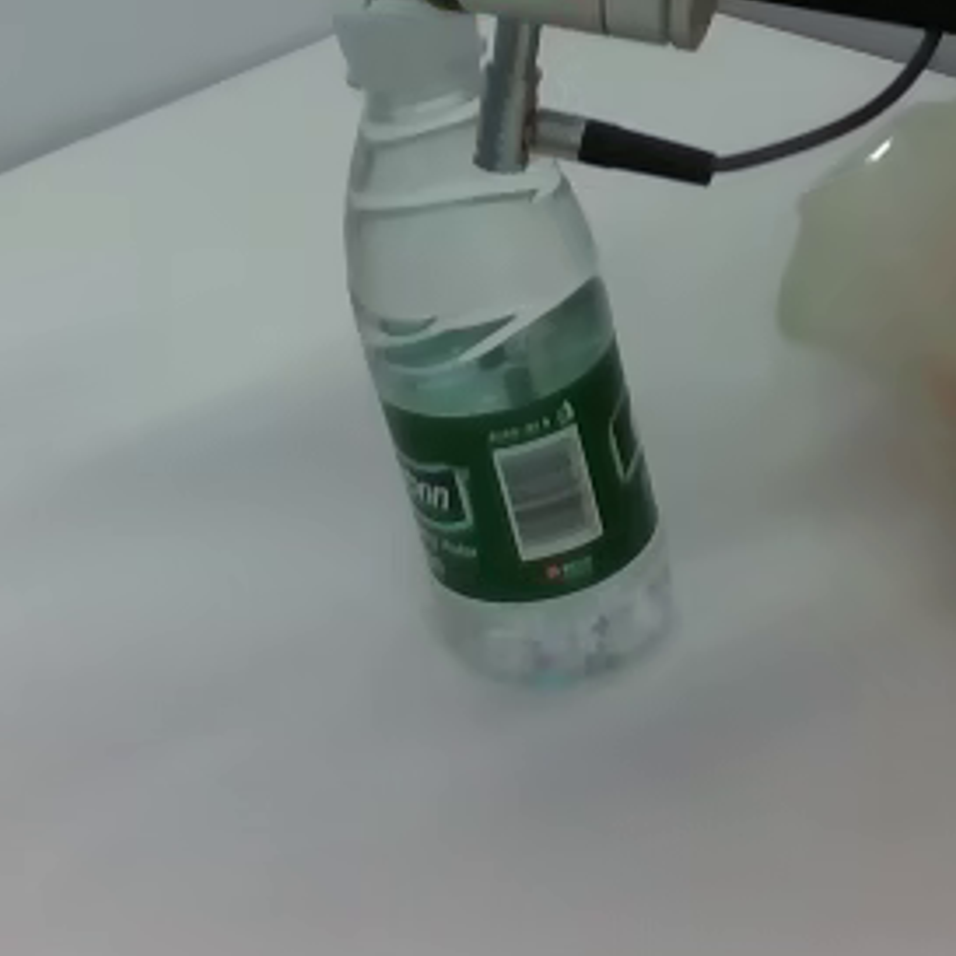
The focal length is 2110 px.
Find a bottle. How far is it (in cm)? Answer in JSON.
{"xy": [481, 306], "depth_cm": 48.4}
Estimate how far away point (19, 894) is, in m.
0.51
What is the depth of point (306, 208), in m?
0.85
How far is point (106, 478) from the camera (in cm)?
68.5
